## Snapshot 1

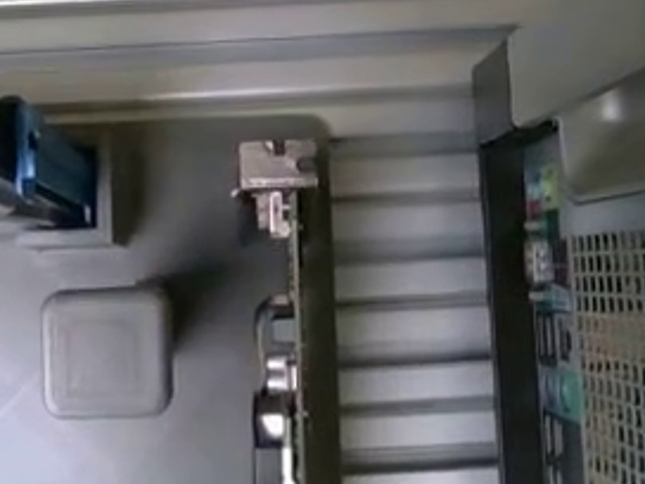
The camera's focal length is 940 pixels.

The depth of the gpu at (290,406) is 277 mm.
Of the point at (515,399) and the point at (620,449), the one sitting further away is the point at (515,399).
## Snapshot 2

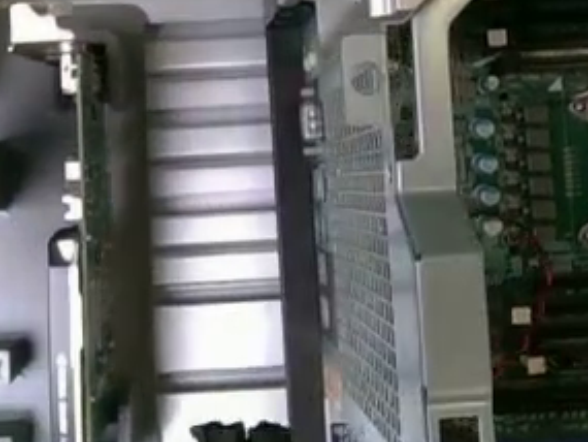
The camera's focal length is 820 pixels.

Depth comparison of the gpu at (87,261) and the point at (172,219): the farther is the point at (172,219).
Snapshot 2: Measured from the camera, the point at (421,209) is 218 mm away.
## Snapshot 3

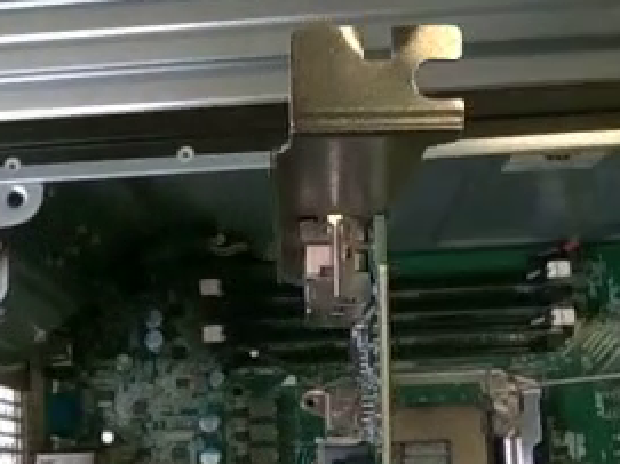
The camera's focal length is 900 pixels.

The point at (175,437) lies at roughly 383 mm from the camera.
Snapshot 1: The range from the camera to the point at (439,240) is 365 mm.
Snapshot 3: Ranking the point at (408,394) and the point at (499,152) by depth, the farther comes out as the point at (408,394).
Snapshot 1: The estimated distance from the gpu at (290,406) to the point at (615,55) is 131 mm.
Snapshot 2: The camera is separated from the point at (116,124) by 358 mm.
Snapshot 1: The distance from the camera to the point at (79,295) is 210 mm.
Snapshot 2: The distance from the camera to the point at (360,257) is 274 mm.
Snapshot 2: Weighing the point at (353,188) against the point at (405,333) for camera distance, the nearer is the point at (405,333).
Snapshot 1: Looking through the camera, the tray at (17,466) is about 341 mm away.
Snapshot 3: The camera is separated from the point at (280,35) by 457 mm.
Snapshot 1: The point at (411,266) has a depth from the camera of 364 mm.
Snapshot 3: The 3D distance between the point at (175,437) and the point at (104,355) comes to 49 mm.
